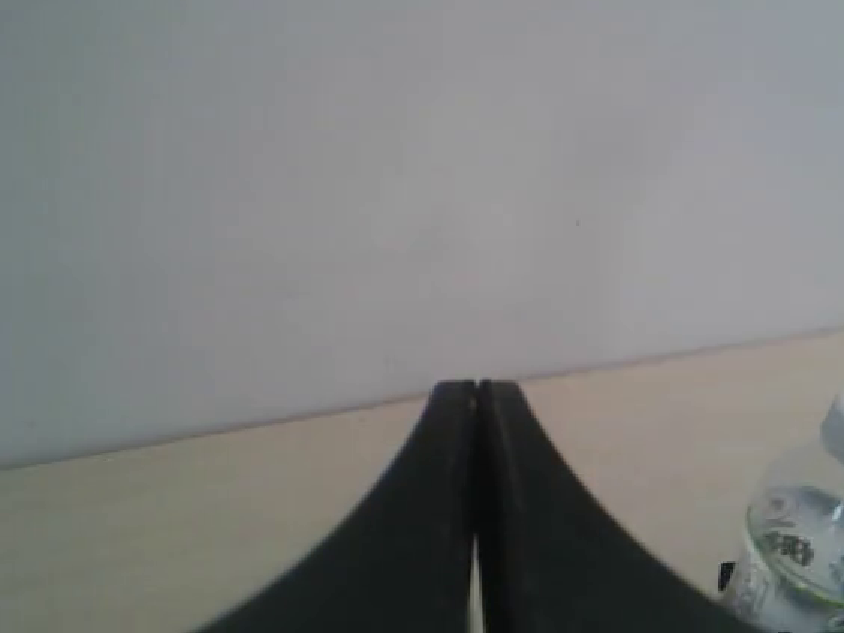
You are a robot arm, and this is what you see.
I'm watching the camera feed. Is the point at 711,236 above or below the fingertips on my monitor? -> In the frame, the point at 711,236 is above the fingertips.
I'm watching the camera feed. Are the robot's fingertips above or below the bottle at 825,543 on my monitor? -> In the picture, the robot's fingertips are above the bottle at 825,543.
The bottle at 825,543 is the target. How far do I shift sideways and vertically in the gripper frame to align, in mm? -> Move the gripper 155 millimetres right and 172 millimetres down.
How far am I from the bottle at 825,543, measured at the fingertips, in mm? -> 284 millimetres, roughly.
